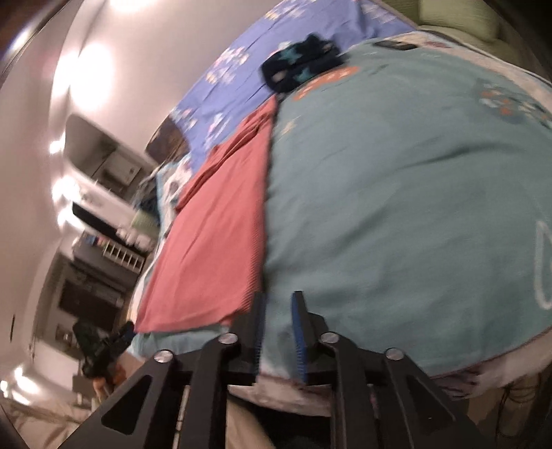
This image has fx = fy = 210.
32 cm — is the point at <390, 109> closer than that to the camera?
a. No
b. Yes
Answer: b.
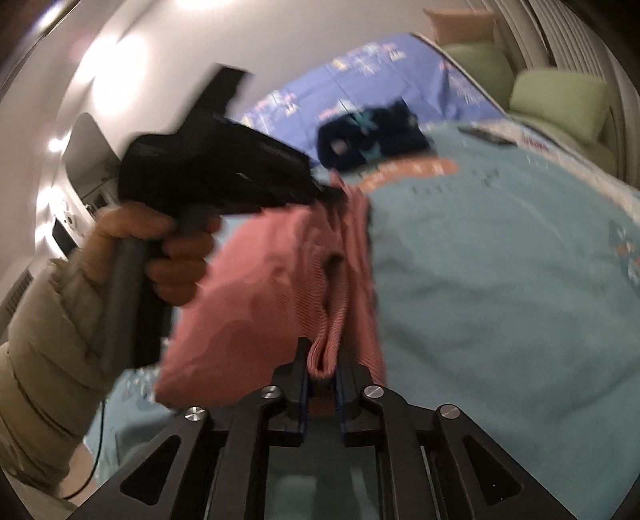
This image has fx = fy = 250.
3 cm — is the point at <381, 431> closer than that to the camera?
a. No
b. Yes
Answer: a.
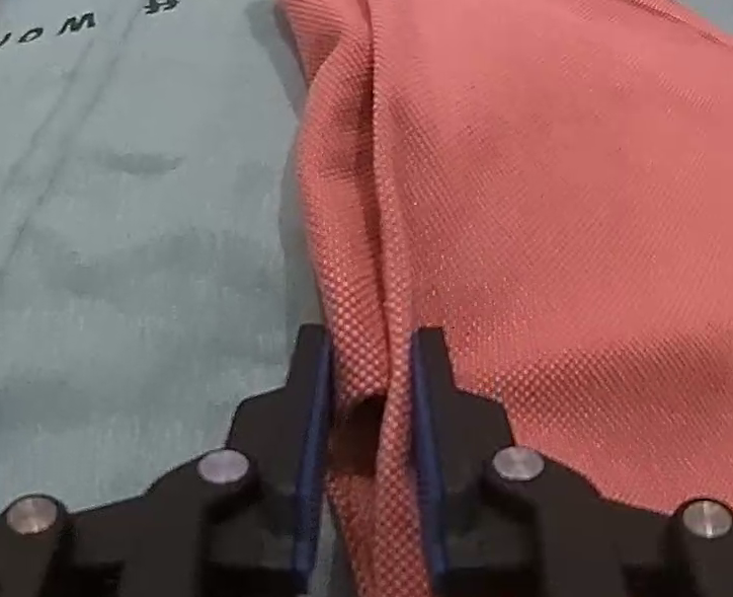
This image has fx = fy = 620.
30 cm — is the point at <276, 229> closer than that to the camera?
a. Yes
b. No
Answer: a.
